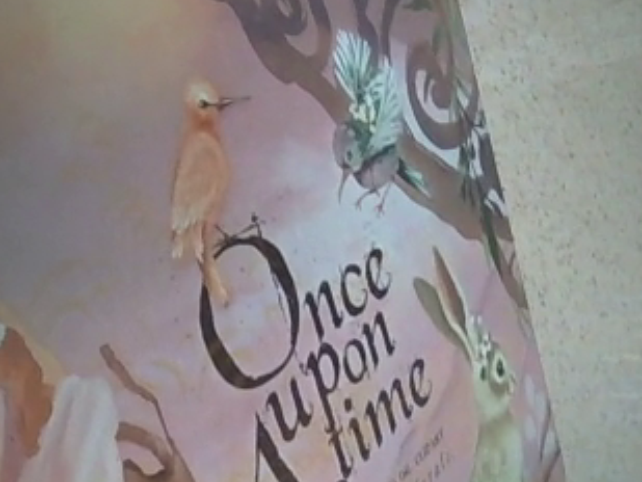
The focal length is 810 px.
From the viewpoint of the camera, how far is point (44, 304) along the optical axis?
9.8 cm

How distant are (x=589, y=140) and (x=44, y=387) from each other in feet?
1.662

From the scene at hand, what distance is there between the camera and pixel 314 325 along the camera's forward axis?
15.4 centimetres

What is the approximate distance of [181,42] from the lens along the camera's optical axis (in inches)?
5.17

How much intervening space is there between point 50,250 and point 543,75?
17.42 inches

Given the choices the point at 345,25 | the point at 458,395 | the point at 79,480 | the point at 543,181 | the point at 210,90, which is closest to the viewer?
the point at 79,480

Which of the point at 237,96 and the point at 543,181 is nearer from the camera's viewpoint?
the point at 237,96

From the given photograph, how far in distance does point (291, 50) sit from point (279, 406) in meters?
0.067

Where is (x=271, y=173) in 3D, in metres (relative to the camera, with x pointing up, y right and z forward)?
(0.012, -0.009, 0.147)

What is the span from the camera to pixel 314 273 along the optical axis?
0.156 metres

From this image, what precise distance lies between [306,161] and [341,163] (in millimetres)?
11

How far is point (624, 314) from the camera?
57.8cm

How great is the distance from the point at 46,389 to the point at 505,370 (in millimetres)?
144

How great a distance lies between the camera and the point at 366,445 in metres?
0.164

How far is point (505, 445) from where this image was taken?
211mm

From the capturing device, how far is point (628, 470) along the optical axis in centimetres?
55.7

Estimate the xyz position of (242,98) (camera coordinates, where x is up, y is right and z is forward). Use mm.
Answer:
(25, -14, 143)

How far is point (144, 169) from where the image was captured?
117 mm

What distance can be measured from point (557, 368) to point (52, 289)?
16.44 inches

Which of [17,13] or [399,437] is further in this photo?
[399,437]

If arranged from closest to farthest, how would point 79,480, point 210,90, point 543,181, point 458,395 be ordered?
point 79,480
point 210,90
point 458,395
point 543,181

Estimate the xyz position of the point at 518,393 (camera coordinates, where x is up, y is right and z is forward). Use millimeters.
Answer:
(-41, 52, 219)

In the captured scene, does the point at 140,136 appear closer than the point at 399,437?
Yes
